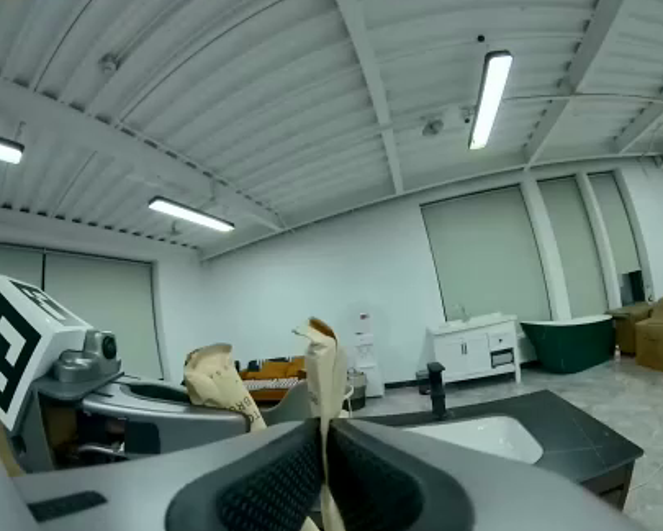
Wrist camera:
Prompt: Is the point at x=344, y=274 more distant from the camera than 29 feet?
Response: No.

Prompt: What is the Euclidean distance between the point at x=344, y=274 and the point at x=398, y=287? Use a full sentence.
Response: The 3D distance between the point at x=344, y=274 and the point at x=398, y=287 comes to 2.9 feet.

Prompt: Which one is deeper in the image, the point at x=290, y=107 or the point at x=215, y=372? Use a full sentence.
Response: Of the point at x=215, y=372 and the point at x=290, y=107, the camera is farther from the point at x=290, y=107.

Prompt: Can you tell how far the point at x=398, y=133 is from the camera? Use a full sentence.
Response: The point at x=398, y=133 has a depth from the camera of 8.9 feet.

